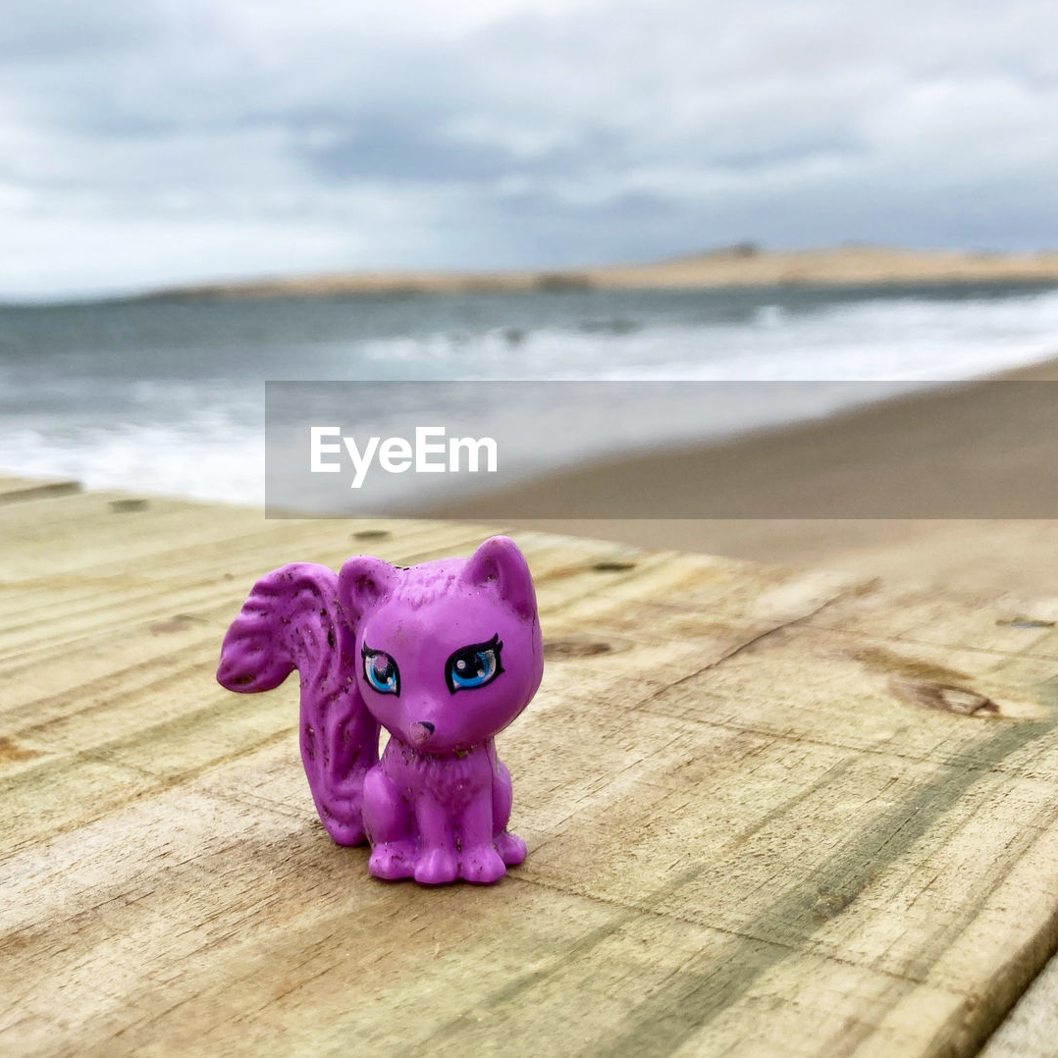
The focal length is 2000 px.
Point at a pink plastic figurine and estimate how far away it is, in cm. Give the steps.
Location: (406, 687)
Edges: (350, 559), (471, 880)
Size in the image = √((471 − 350)² + (880 − 559)²) = 343 px
Physical size ≈ 3.8 cm
Depth = focal length × physical size ÷ size in the image = 2000 × 3.8 ÷ 343 = 22.2 cm
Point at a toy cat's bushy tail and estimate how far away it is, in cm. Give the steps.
Location: (326, 683)
Edges: (270, 573), (360, 842)
Size in the image = √((360 − 270)² + (842 − 573)²) = 284 px
Physical size ≈ 3.3 cm
Depth = focal length × physical size ÷ size in the image = 2000 × 3.3 ÷ 284 = 23.2 cm
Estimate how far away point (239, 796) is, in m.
0.24
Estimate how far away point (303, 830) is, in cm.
23.0
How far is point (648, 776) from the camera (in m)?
0.24
